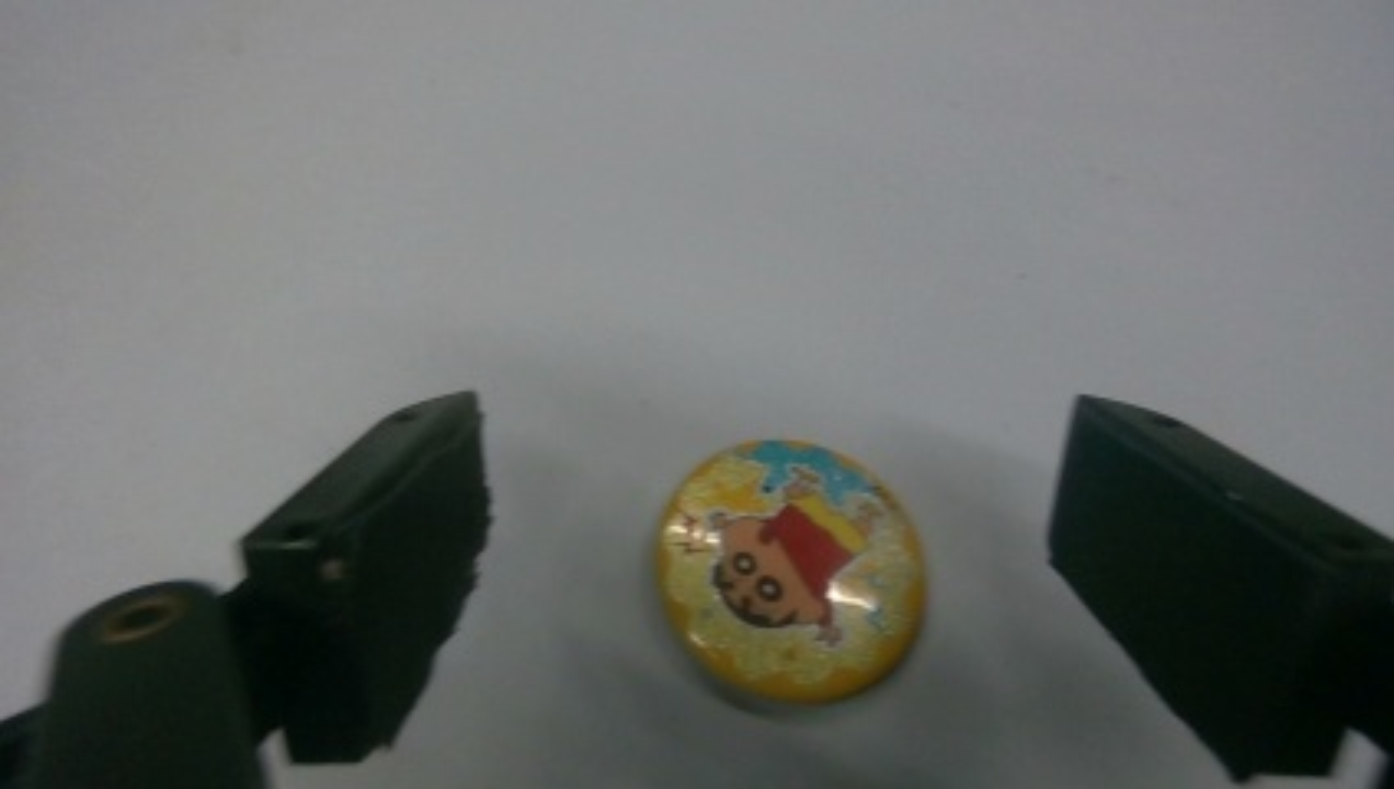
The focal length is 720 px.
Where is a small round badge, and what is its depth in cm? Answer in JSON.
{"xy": [790, 567], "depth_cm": 11.8}
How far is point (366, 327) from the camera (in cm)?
14.7
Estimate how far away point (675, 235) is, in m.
0.164
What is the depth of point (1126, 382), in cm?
14.7
